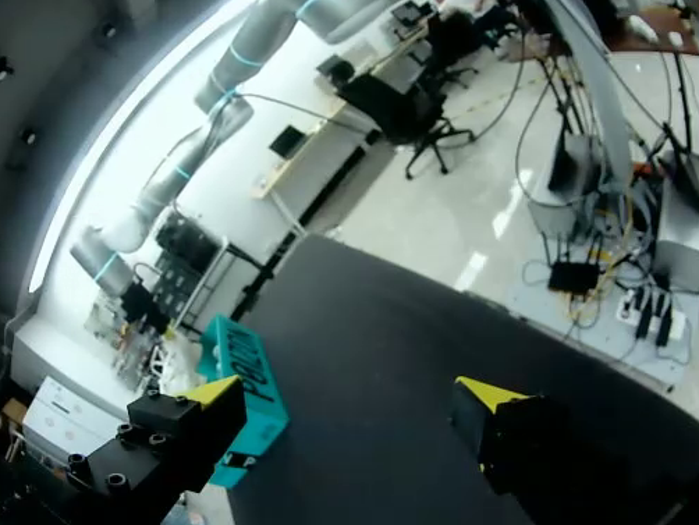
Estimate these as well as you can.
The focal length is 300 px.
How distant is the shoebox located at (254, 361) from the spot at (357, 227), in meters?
1.97 meters

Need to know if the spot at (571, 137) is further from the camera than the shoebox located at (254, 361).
yes

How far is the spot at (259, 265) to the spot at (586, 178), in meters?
3.03 meters

